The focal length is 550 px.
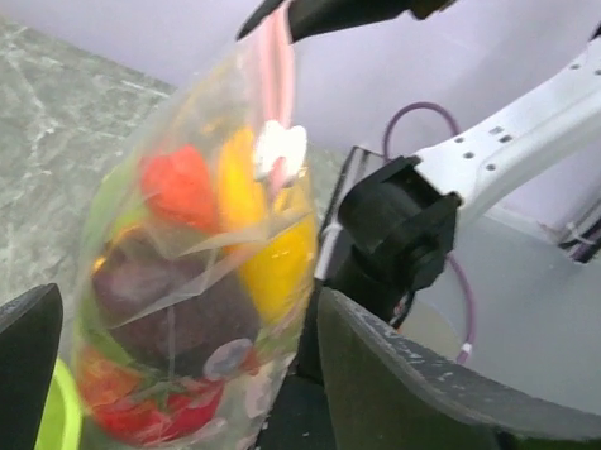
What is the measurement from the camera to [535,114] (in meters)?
0.448

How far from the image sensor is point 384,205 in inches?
16.72

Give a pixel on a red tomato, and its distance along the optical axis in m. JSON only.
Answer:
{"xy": [163, 407], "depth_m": 0.272}

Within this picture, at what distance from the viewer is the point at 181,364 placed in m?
0.249

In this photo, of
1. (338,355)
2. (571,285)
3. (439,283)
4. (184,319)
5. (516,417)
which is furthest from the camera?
(571,285)

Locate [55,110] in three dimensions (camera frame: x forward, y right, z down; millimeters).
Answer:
(602, -286, -134)

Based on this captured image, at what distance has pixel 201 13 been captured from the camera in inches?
26.77

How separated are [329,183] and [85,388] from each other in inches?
17.34

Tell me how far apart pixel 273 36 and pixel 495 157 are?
29.3 cm

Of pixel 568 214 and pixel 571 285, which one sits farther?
pixel 568 214

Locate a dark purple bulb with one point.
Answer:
(163, 305)

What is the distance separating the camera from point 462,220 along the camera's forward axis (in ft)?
1.429

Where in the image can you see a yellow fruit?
(275, 261)

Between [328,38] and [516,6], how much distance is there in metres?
0.201

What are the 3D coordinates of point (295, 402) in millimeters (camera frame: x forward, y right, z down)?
(429, -5, 139)

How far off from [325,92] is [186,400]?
527 mm

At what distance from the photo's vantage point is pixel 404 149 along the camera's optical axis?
0.748 meters

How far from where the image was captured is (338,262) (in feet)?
1.771

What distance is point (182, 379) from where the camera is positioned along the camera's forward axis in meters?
0.257

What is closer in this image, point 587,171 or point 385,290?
point 385,290
